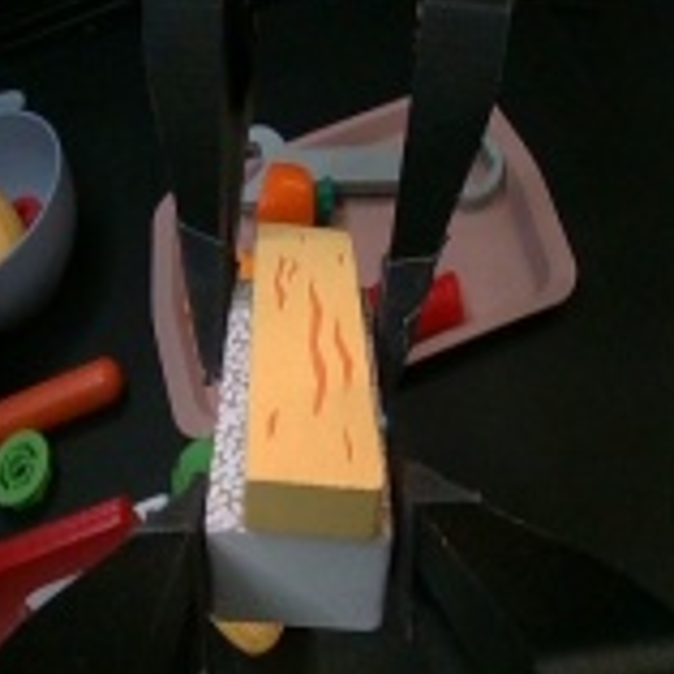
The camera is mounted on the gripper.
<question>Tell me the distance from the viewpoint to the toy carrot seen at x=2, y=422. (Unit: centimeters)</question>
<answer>approx. 36.7 centimeters</answer>
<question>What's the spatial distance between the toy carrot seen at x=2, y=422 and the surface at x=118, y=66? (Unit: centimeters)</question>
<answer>approx. 27.4 centimeters</answer>
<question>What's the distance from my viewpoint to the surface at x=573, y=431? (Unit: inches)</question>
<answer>approx. 13.5 inches</answer>
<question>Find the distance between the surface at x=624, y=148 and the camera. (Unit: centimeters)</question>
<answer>approx. 43.0 centimeters</answer>
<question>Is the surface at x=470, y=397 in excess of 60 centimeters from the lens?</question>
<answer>no</answer>
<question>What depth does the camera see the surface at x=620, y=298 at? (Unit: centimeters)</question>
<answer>approx. 37.6 centimeters</answer>
